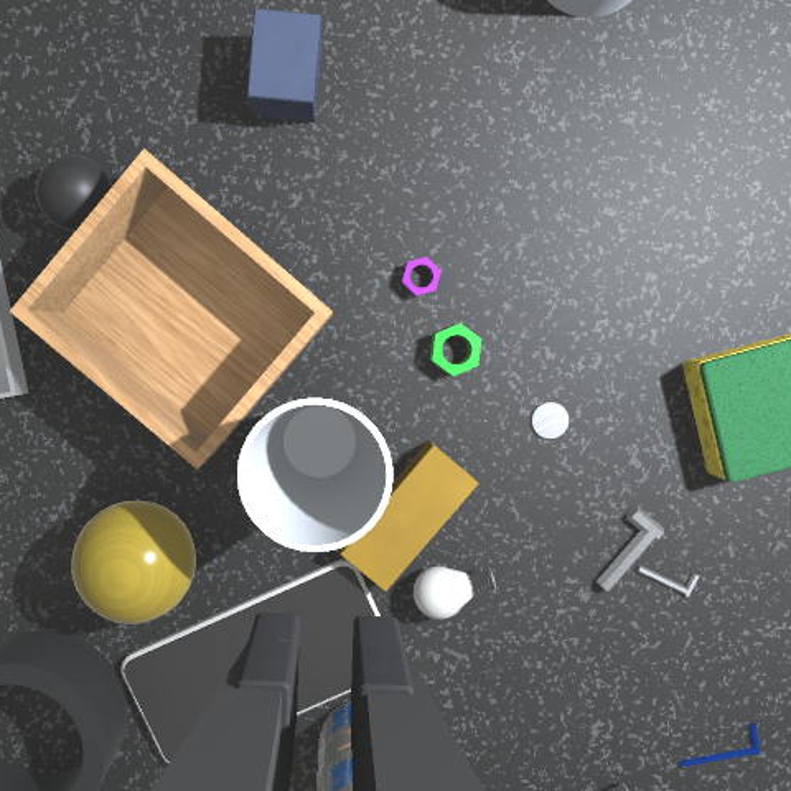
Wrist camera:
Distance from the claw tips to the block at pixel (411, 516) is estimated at 31 centimeters.
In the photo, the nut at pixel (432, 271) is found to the right of the gripper.
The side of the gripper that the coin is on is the right.
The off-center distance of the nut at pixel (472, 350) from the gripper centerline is 8 centimeters right.
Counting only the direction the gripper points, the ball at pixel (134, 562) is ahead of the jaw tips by 26 centimeters.
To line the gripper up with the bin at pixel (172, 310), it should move 9 centimeters left and 7 centimeters up.
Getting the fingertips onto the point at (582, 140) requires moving 14 centimeters right, 17 centimeters up and 32 centimeters forward.
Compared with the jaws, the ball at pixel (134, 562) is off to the left.
